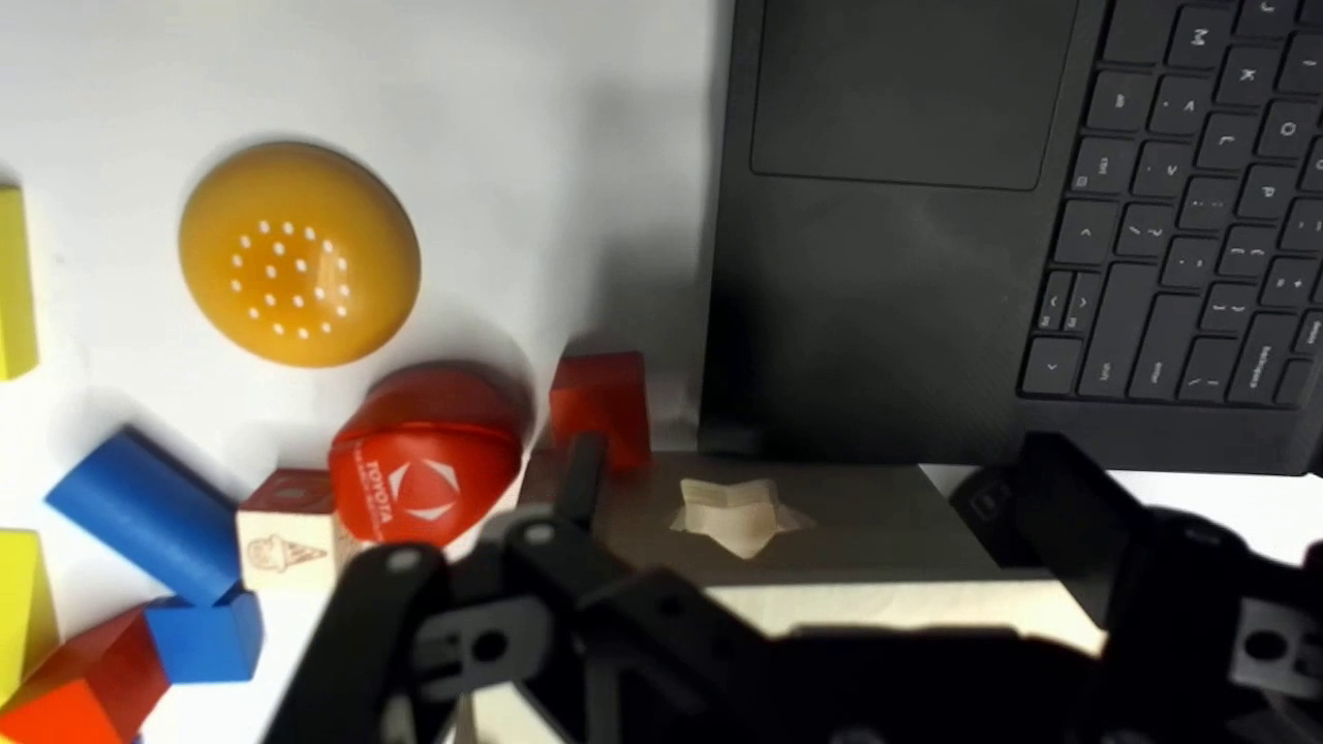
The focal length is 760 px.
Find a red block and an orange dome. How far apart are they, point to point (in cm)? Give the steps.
Red block: pixel (600, 392), depth ≈ 23.0 cm
Orange dome: pixel (299, 253), depth ≈ 22.1 cm
Gap across the image ≈ 9.6 cm
Depth gap = 23.0 − 22.1 = 0.9 cm
Straight-line distance = √(gap across the image² + depth gap²) = √(9.6² + 0.9²) = 9.6 cm
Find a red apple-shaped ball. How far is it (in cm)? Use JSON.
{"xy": [423, 465], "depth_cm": 21.8}
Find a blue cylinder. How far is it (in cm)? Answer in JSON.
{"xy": [146, 518], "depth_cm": 24.2}
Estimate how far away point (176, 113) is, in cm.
22.2
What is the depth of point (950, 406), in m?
0.262
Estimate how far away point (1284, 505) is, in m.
0.293
